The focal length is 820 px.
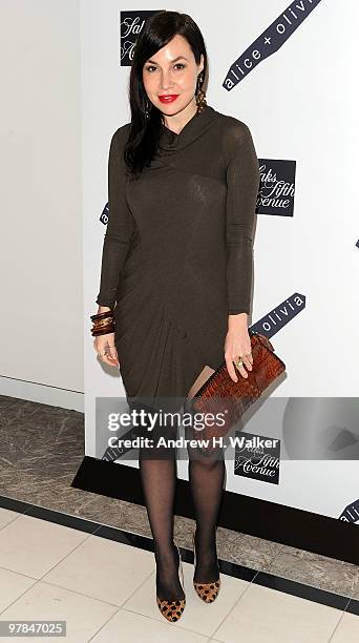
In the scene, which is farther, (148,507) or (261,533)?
(261,533)

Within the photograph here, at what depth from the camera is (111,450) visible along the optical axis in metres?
3.19

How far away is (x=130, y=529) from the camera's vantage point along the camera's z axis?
9.57ft

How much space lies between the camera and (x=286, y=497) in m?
2.88

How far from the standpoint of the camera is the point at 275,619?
2449 mm

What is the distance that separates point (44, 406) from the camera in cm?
398

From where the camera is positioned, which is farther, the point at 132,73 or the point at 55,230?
the point at 55,230

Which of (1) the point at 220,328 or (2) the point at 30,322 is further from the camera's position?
(2) the point at 30,322

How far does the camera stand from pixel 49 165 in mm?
3629

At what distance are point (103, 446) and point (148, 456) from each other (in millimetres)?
813

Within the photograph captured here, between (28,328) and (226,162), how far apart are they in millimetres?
1985

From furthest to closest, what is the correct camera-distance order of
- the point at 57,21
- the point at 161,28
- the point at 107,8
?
the point at 57,21 > the point at 107,8 > the point at 161,28

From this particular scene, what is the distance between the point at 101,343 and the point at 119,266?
0.78 ft

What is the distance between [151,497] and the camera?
7.95 ft

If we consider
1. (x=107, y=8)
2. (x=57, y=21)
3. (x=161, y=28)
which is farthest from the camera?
(x=57, y=21)

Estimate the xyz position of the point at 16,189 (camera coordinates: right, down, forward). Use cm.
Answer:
(-74, -60, 374)

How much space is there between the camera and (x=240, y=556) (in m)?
2.77

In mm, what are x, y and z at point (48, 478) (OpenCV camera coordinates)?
(-520, 624, 3266)

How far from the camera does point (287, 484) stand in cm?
287

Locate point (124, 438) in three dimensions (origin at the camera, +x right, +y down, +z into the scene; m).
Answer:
(-0.21, 0.45, 3.17)

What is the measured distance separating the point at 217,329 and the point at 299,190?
0.57 metres

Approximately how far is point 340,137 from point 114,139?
2.26 ft

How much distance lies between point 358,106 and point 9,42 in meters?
1.79
